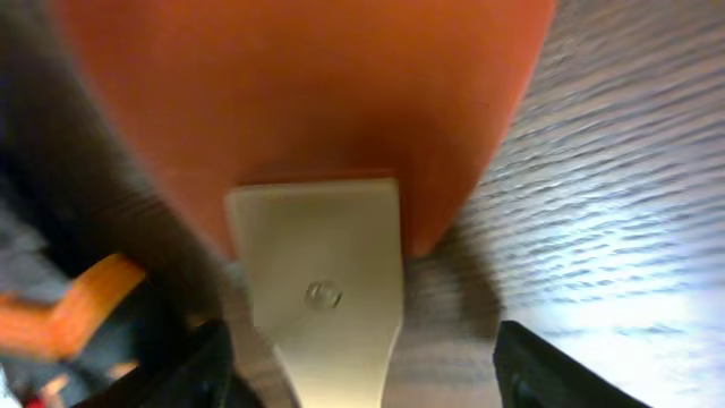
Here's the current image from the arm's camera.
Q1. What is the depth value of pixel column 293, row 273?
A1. 0.075 m.

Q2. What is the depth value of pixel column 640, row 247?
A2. 0.087 m.

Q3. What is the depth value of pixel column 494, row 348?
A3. 0.102 m.

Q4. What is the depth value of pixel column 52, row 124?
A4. 0.088 m.

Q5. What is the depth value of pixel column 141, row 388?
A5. 0.060 m.

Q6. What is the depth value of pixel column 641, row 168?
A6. 0.081 m.

